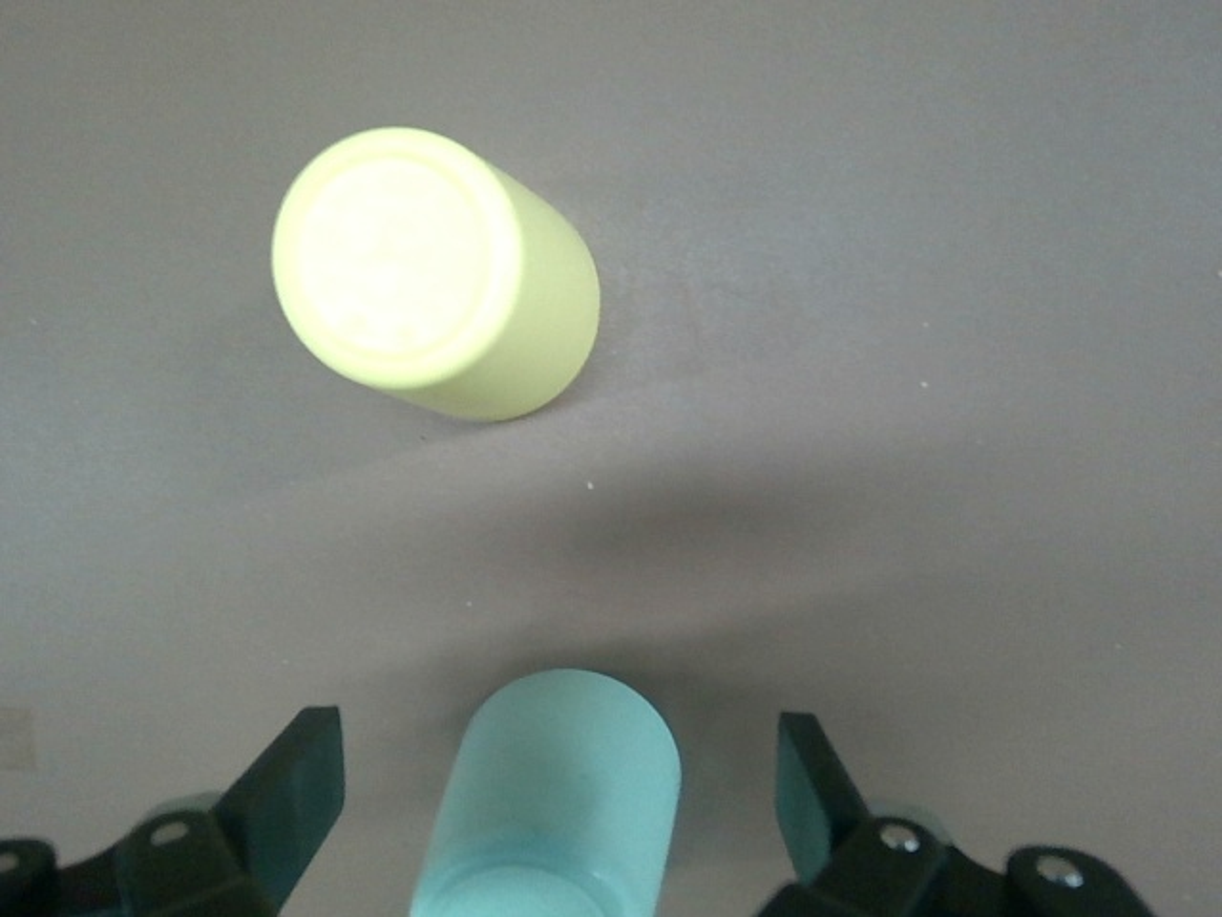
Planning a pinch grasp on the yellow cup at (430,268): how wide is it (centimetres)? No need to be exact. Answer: 5
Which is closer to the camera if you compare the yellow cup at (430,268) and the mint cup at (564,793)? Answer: yellow cup
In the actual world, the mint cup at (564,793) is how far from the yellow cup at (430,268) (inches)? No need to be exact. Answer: 5
